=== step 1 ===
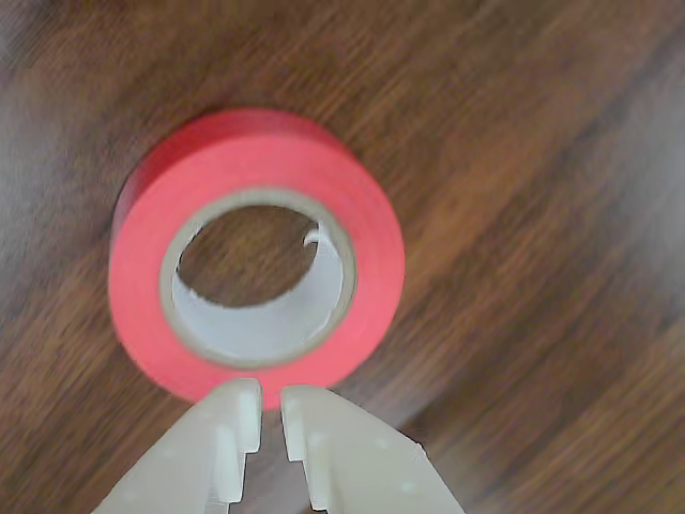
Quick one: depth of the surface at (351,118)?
0.165 m
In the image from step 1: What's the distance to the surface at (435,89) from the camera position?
0.169 m
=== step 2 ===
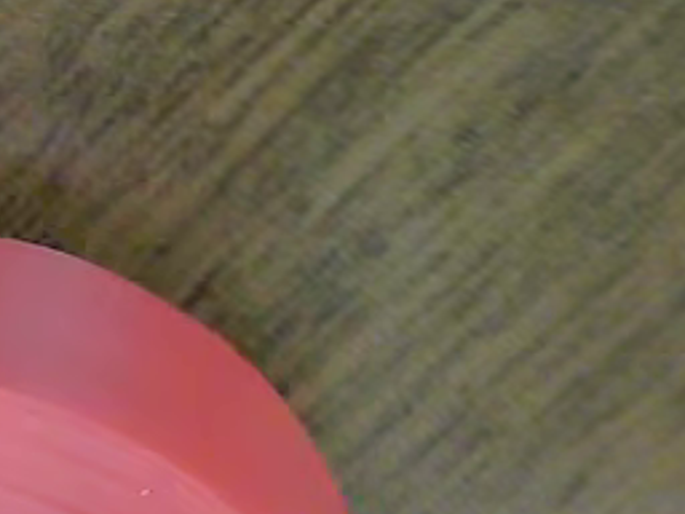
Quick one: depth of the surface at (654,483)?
0.123 m
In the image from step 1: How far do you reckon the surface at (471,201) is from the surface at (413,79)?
0.091 m
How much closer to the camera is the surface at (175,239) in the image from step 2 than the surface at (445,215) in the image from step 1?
0.074 m
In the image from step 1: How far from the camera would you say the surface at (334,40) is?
0.154 m
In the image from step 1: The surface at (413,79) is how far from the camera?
0.166 m
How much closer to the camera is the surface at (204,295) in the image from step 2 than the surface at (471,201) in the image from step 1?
0.074 m
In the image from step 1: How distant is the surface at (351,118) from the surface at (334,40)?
0.043 m
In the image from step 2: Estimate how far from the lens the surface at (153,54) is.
0.114 m
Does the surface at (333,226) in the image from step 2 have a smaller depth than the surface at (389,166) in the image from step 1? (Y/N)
Y
